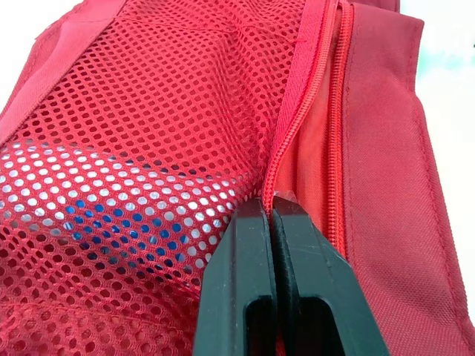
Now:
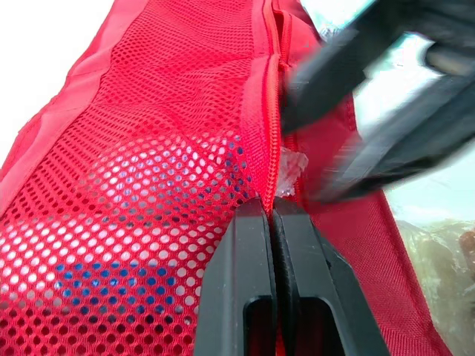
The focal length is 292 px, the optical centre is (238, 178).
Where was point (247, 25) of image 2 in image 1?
out of view
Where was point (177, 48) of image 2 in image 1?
out of view
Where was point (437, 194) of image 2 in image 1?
out of view
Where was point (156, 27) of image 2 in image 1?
out of view
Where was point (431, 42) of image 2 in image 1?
out of view
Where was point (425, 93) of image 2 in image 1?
out of view
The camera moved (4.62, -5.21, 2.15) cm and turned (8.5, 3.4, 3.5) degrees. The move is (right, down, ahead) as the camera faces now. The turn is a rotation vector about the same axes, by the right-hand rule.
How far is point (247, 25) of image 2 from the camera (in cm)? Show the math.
Same point in image 1: out of view, so can't triangulate
Estimated depth ≈ 18.4 cm
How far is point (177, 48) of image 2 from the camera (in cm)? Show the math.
Same point in image 1: out of view, so can't triangulate
Estimated depth ≈ 17.5 cm
